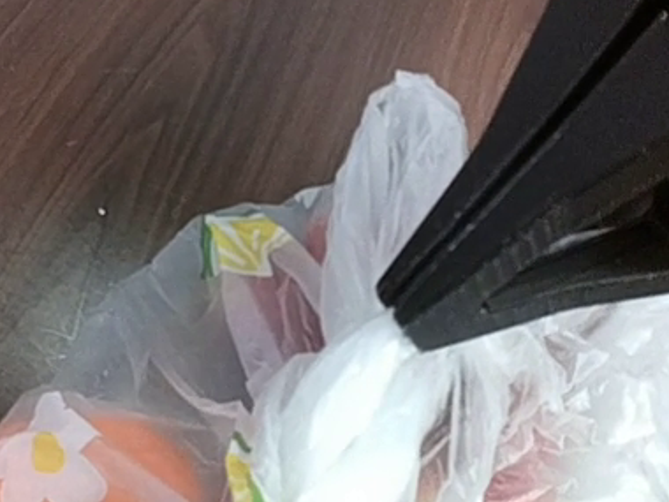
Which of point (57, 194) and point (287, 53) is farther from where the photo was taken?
point (287, 53)

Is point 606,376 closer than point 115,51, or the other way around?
point 606,376

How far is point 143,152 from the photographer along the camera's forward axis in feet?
0.860

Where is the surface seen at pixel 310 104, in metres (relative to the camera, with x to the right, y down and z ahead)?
(-0.012, -0.076, 0.303)

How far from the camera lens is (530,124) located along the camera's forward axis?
93 mm

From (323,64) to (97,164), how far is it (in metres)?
0.136

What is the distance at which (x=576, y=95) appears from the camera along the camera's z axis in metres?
0.090

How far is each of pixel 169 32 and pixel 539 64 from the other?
9.62 inches

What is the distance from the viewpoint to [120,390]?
0.714 ft

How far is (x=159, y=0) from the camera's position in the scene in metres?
0.295

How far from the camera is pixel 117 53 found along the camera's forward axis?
0.902ft

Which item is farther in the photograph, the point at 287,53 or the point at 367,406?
the point at 287,53

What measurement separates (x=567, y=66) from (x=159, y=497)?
0.415 feet

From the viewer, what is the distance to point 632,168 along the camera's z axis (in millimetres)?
81

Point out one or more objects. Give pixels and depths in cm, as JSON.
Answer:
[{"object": "knot", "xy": [335, 397], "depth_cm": 10.7}]

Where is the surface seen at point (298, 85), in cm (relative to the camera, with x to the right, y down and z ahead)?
(-1.8, -8.7, 30.5)

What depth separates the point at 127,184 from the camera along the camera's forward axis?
25.4 cm

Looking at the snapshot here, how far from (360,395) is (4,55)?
0.255 metres
